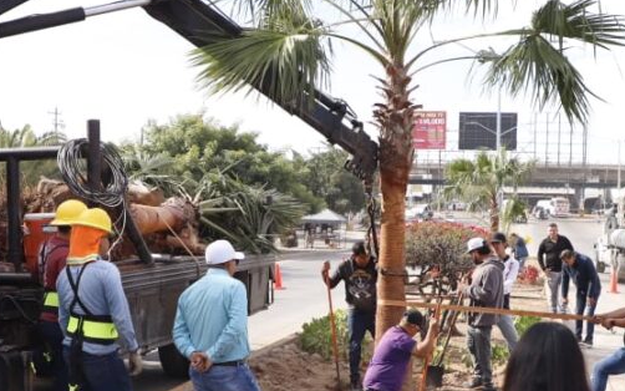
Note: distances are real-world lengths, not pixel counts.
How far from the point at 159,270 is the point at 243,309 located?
336 cm

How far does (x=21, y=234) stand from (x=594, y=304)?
9.19m

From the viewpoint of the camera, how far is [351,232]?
72390 mm

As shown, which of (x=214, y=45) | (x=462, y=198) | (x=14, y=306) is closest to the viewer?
(x=14, y=306)

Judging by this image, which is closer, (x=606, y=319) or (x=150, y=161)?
(x=606, y=319)

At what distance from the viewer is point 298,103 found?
9.88m

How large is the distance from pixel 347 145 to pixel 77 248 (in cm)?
451

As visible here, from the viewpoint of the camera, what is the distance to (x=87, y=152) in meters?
8.13

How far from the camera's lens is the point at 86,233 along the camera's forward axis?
6380 mm

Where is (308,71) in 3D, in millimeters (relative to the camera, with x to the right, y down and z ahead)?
(-40, -1192, 8933)

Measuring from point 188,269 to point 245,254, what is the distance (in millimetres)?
1676

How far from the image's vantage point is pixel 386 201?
10.1m

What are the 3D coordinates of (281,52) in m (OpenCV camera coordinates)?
(-0.29, -1.35, 8.79)

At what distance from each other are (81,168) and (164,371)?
11.9ft

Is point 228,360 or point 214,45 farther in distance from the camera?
point 214,45

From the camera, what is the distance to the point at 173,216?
10.3m

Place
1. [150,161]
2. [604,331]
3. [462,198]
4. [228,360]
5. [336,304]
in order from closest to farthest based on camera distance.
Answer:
1. [228,360]
2. [150,161]
3. [604,331]
4. [336,304]
5. [462,198]

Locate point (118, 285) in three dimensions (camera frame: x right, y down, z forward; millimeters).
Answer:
(-1317, 617, 6252)

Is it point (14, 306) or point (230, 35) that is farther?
point (230, 35)

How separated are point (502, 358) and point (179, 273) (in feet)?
16.7

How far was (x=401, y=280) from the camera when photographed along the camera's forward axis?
1001 centimetres

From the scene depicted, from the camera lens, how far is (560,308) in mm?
17394

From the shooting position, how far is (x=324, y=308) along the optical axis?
1945 centimetres
